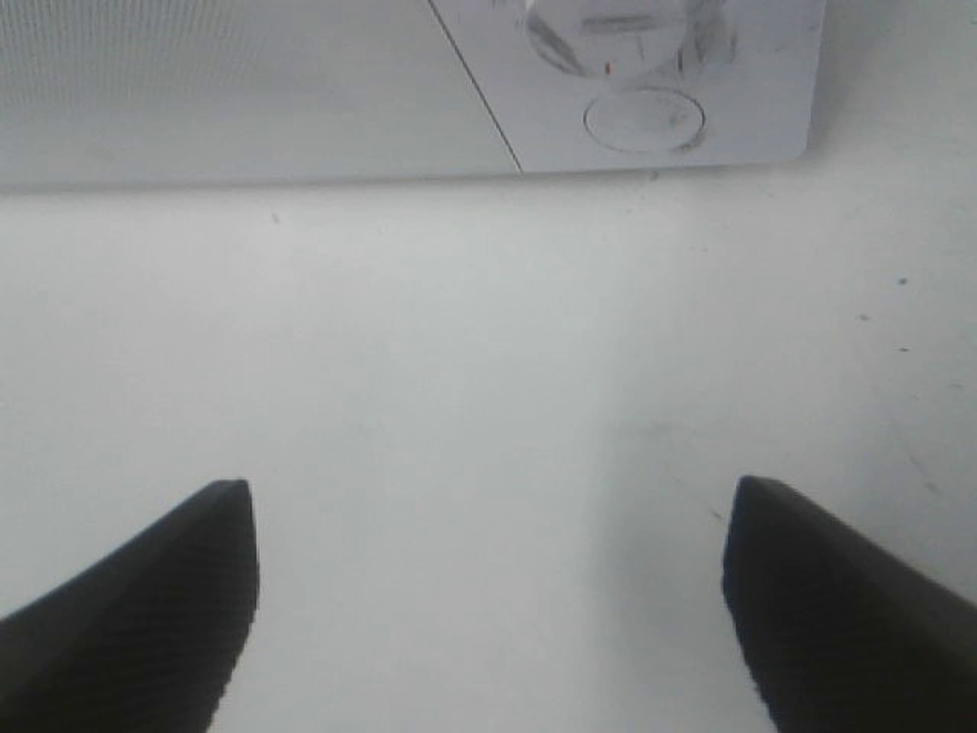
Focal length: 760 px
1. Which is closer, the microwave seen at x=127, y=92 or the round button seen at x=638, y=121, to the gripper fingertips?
round button
